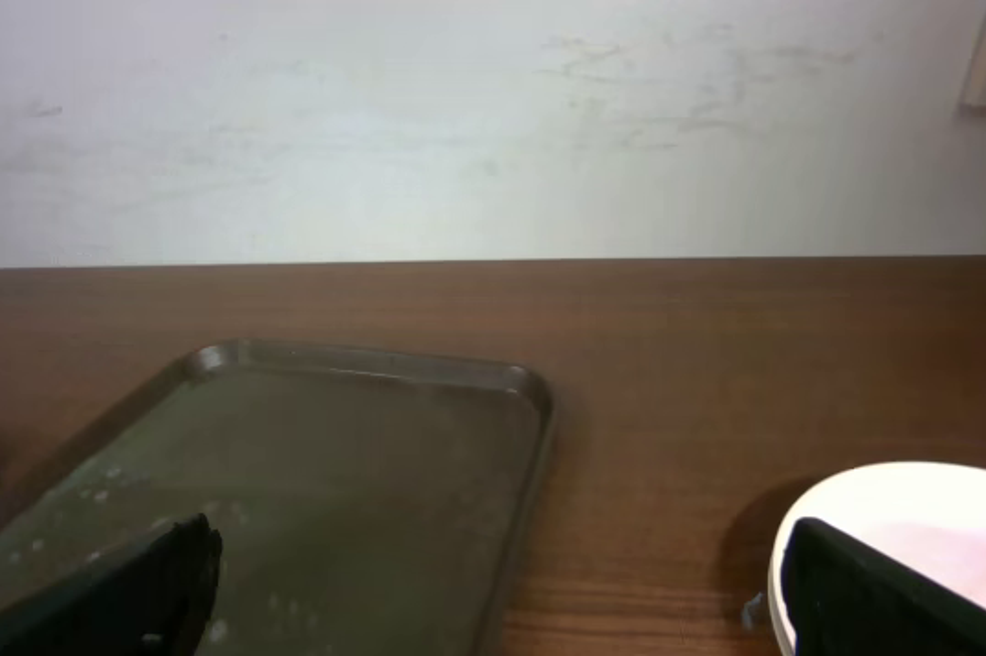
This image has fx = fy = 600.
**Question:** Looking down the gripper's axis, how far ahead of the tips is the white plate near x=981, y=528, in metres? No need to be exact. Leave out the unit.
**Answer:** 0.15

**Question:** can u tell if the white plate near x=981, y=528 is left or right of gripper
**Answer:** right

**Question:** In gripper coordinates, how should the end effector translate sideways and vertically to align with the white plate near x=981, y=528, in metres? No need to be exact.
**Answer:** right 0.23, down 0.14

